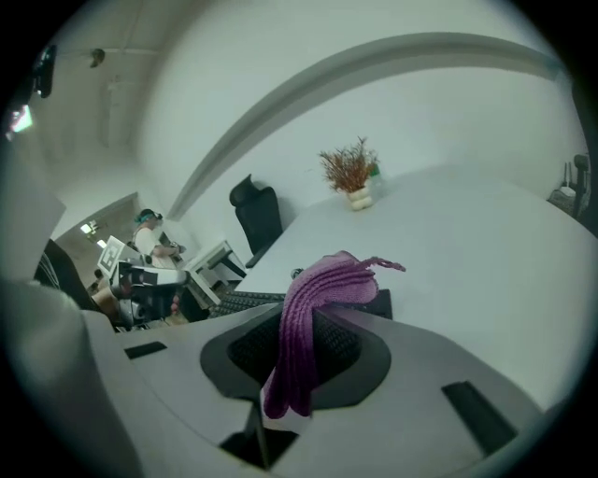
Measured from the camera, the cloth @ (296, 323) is 88 mm away.
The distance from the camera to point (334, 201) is 840 mm.
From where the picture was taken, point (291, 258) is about 470 mm away.
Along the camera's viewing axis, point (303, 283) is 95 mm out.
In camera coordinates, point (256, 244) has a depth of 1213 mm.
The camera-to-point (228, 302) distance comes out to 356 mm.
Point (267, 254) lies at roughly 593 mm from the camera.
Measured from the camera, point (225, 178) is 1162 mm away.
